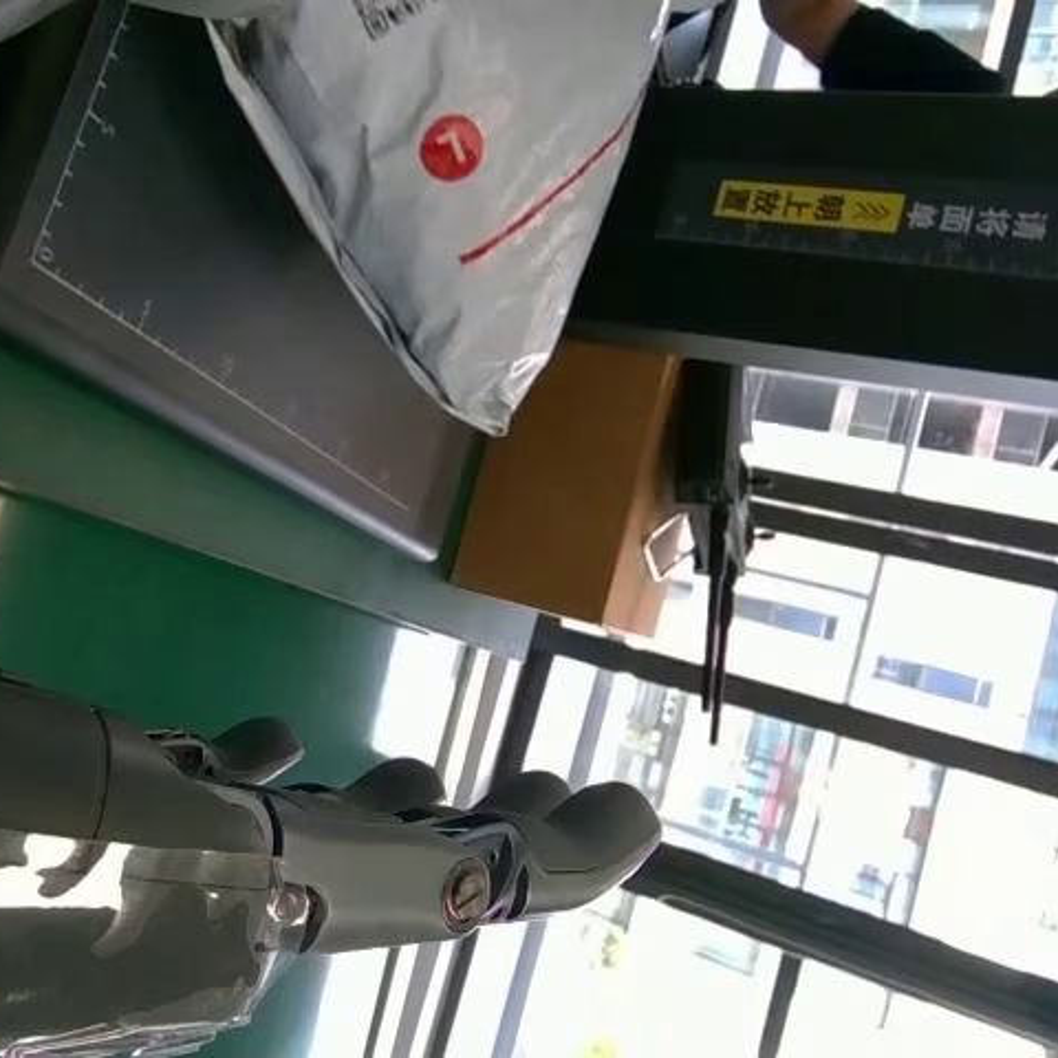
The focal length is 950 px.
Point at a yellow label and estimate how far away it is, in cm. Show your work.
Pixel: (774, 203)
Opposite edges: (720, 197), (902, 215)
Size in the image = √((902 - 720)² + (215 - 197)²) = 183 px
Actual size ≈ 9.3 cm
Distance from the camera = focal length × actual size / size in the image = 950 × 9.3 / 183 = 48.3 cm
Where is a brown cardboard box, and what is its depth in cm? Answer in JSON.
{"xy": [574, 494], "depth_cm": 67.5}
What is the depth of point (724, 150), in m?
0.529
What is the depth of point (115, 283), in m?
0.311
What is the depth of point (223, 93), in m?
0.333
